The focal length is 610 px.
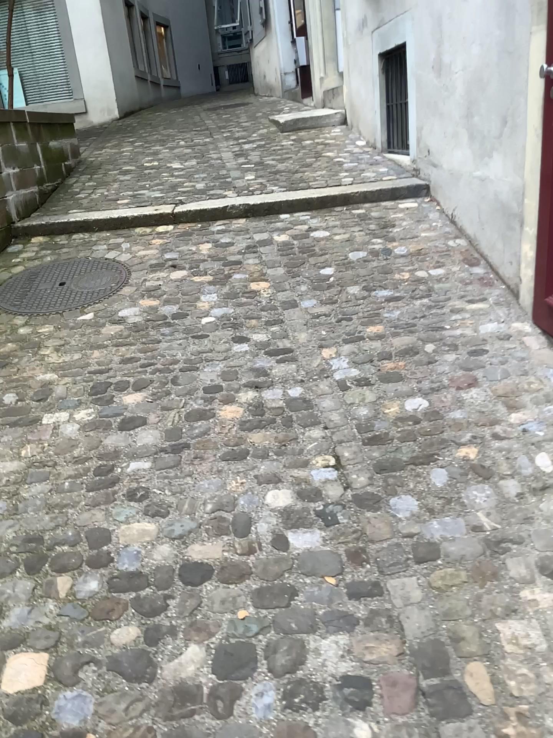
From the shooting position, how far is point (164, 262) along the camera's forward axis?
349 centimetres

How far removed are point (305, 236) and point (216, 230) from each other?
23.0 inches

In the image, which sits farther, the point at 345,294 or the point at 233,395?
the point at 345,294

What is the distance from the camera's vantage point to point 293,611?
1.58 metres

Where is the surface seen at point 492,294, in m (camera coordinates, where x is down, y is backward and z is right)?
(-0.32, -2.89, 1.03)

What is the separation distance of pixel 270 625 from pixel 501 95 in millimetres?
2336

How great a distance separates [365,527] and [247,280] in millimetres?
1751

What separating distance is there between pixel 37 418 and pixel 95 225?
6.87ft

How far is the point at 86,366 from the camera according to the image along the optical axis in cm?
260

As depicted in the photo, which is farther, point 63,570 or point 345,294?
point 345,294

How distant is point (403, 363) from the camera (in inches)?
97.4

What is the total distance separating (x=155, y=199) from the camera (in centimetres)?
432

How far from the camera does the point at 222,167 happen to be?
196 inches

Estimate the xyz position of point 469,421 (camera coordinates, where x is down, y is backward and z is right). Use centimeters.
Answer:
(21, -213, 68)

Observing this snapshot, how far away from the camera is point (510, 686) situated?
54.4 inches

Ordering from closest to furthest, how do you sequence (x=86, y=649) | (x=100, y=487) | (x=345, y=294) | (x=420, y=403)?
(x=86, y=649) < (x=100, y=487) < (x=420, y=403) < (x=345, y=294)

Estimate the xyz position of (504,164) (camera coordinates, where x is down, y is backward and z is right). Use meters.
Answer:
(-0.86, -2.70, 1.01)

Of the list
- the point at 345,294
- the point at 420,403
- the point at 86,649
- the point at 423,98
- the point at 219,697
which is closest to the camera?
the point at 219,697

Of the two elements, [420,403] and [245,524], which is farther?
[420,403]

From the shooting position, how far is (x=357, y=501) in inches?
74.2

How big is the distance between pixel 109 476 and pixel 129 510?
18 centimetres

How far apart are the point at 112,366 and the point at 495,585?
170cm

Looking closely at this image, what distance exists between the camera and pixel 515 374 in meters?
2.32
